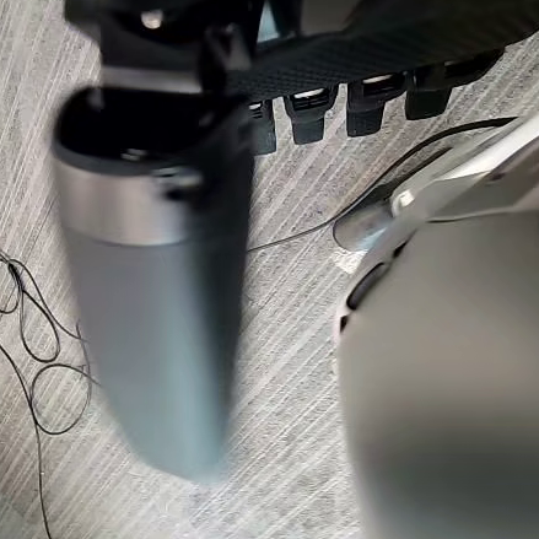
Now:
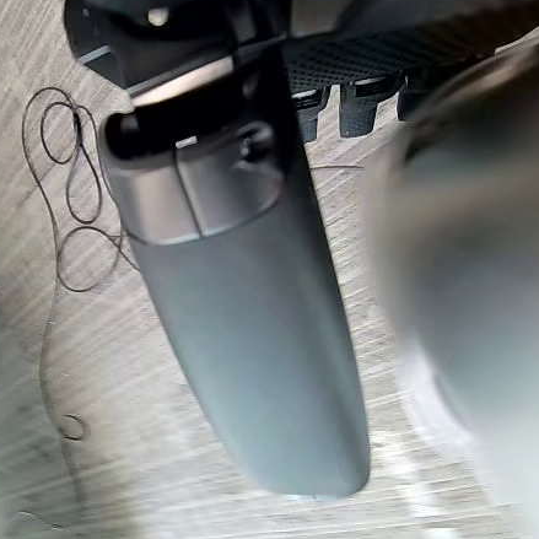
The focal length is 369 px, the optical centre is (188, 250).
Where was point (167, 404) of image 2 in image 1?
[186, 521]
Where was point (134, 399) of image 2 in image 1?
[150, 526]
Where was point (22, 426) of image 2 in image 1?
out of view
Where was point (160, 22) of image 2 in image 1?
on the gripper
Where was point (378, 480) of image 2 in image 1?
hidden
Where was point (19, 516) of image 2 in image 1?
out of view
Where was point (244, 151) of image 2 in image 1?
moved
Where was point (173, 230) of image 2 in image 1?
moved
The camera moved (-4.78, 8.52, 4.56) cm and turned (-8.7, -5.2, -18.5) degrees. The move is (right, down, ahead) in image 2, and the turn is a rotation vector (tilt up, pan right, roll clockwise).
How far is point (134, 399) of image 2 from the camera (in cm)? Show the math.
In image 1: (150, 526)
Lens distortion: small
Corrected for the turn = (150, 526) rotated by (8.7, 5.2, 18.5) degrees = (117, 427)
Disparity in y = 427 − 399 = 28 px
Pixels from centre = 427 − 250 = 177 px
Depth = (focal length × move down − pixels from centre × move ahead) / disparity = (369 × 8.52 − 177 × 4.56) / 28 = (3143.88 − 807.12) / 28 = 2336.76 / 28 = 83.5 cm
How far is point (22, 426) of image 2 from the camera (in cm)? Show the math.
In image 1: out of view, so can't triangulate
Depth ≈ 97.5 cm
